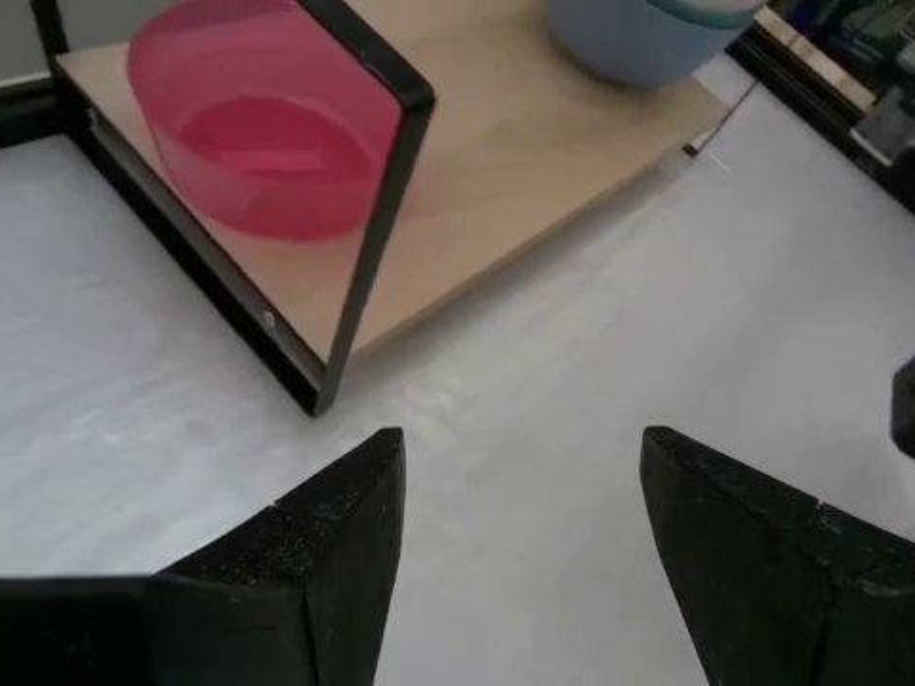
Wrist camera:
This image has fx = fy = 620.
> Along the line the hand is pointing, how far ahead of the fingertips does the grey-blue bowl located at (643,40) lie? No need to be exact. Say it as you would aloud.
thirty-three centimetres
> Need to align with the grey-blue bowl located at (643,40): what's my horizontal and vertical correction? No need to be exact. Say it as you would aloud.
right ten centimetres and up eleven centimetres
